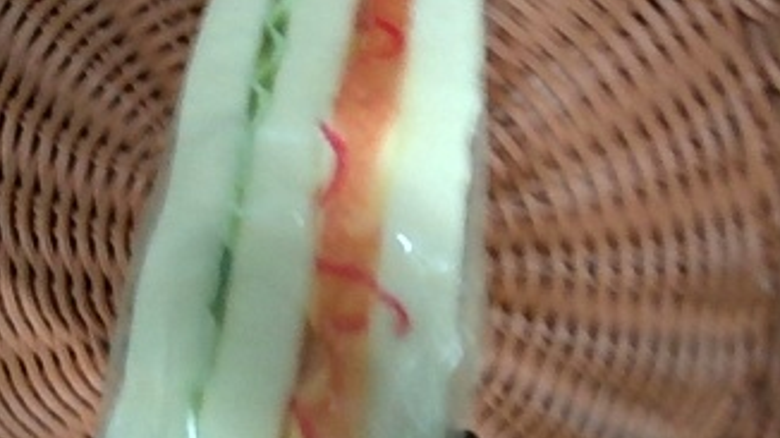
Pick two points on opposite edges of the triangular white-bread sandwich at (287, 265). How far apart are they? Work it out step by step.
Physical span ~ 5.3 cm
Edge pixels: (143, 242), (476, 297)
Apparent span = sqrt((476 - 143)**2 + (297 - 242)**2) = 338 px
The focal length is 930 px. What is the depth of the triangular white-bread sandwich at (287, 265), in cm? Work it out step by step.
Depth = focal length * physical span / apparent span = 930 * 5.3 / 338 = 14.6 cm
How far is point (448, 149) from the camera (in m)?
0.15
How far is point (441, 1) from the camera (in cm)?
16.2
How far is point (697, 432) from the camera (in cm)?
21.8
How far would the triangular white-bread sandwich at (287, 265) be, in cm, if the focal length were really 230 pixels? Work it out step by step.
Depth = focal length * physical span / apparent span = 230 * 5.3 / 338 = 3.6 cm
